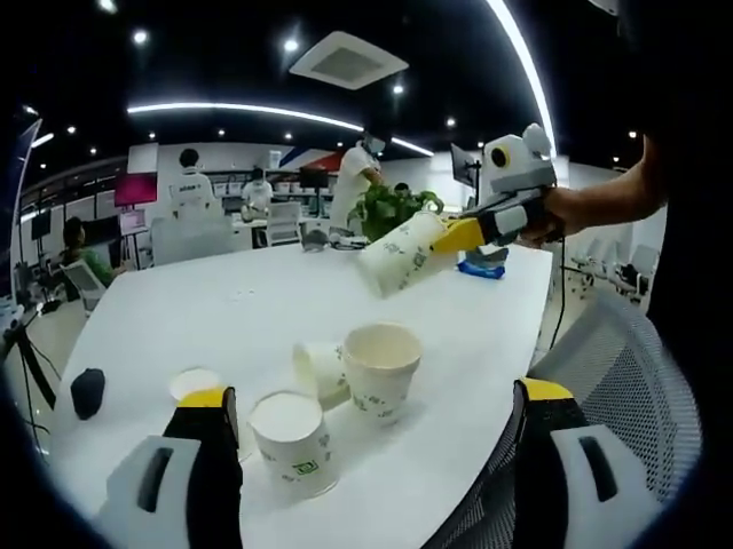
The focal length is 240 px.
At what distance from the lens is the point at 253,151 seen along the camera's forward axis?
15.209ft

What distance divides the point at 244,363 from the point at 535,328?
55.2 cm

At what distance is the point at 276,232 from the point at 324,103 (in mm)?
2524

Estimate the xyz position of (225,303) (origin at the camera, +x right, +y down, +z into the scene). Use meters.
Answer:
(-0.349, 0.070, 0.498)

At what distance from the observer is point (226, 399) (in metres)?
0.08

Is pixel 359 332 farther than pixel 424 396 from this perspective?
No

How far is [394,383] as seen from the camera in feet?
0.64

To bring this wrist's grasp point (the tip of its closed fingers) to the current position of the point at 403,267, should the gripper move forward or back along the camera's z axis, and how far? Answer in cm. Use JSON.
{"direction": "forward", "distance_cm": 9.2}

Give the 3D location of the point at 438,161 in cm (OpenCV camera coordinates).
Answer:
(170.5, -289.9, 560.3)

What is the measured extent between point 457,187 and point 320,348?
5949 millimetres

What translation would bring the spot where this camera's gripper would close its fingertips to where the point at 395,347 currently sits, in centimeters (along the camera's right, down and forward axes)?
(2.6, 2.1, 10.6)

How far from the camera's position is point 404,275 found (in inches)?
8.59

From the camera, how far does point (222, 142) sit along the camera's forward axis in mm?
4017

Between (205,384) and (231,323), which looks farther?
(231,323)

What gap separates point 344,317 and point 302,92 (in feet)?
13.01

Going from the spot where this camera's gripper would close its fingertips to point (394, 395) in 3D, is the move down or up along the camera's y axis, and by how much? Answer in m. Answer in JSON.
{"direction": "down", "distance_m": 0.062}

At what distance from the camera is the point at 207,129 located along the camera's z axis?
136.92 inches

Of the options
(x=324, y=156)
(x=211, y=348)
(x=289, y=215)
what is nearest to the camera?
(x=211, y=348)

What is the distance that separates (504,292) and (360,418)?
0.59 metres

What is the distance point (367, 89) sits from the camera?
304.1cm

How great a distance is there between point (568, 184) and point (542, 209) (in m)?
5.66

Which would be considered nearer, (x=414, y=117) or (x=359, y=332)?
(x=359, y=332)

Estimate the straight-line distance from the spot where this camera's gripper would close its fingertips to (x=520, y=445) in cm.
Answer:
8.8

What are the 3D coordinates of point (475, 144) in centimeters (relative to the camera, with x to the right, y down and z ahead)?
(250.5, -312.5, 484.3)

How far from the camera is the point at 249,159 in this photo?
15.025 ft

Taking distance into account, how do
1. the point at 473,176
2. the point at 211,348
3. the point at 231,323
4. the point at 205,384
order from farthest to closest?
the point at 473,176 > the point at 231,323 > the point at 211,348 > the point at 205,384

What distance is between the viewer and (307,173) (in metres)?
4.04
